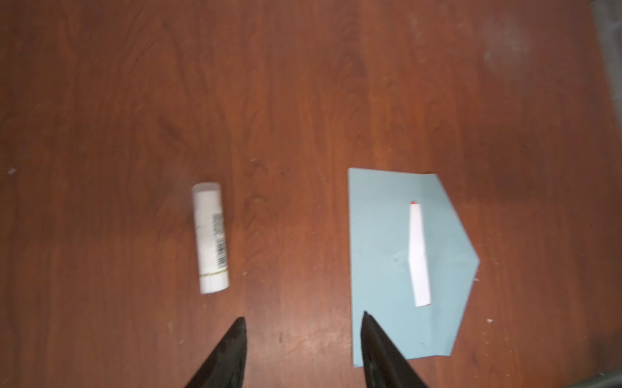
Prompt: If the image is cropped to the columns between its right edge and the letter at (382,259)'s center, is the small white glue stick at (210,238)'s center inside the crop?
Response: No

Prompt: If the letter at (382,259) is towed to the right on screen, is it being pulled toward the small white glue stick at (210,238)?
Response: No

